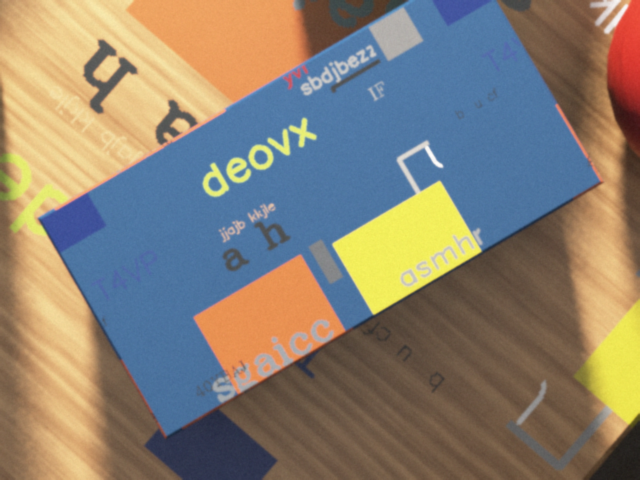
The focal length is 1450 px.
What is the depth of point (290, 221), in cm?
37.9
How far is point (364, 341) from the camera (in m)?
0.453
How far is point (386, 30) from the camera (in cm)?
38.1
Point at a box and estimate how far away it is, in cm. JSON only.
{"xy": [318, 203], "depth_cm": 37.9}
